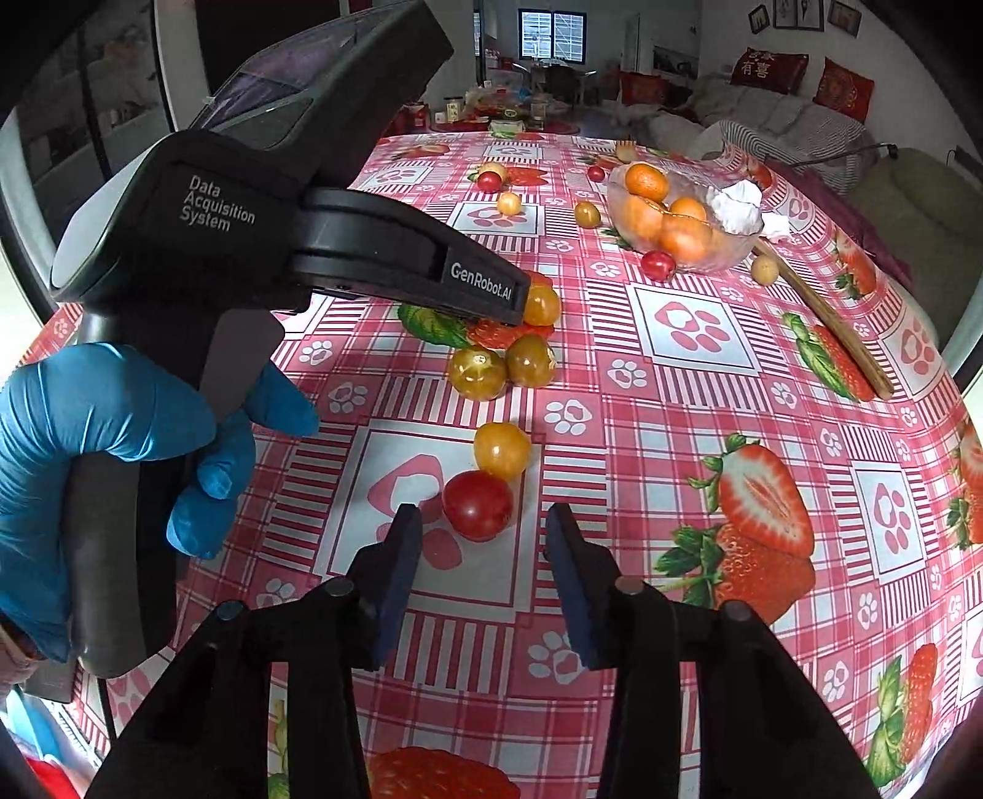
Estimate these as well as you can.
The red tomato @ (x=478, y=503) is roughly 2.2 centimeters across.
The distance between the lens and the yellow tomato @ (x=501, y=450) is 12.6 centimeters.
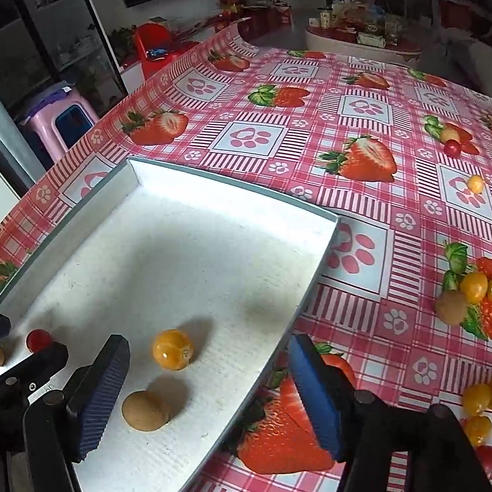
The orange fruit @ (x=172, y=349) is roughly 2.4 centimeters across.
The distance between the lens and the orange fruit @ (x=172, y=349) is 15.8 centimeters.
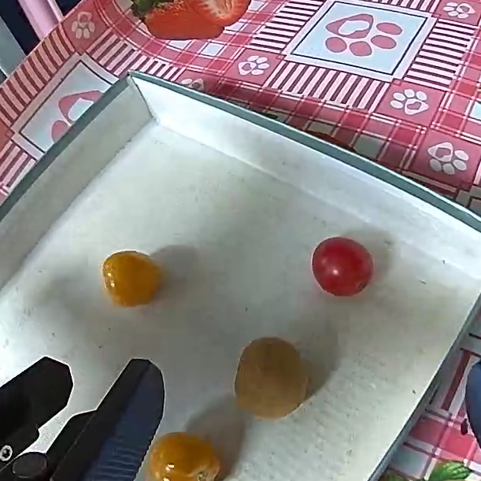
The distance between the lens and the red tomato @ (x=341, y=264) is 17.6 centimeters.
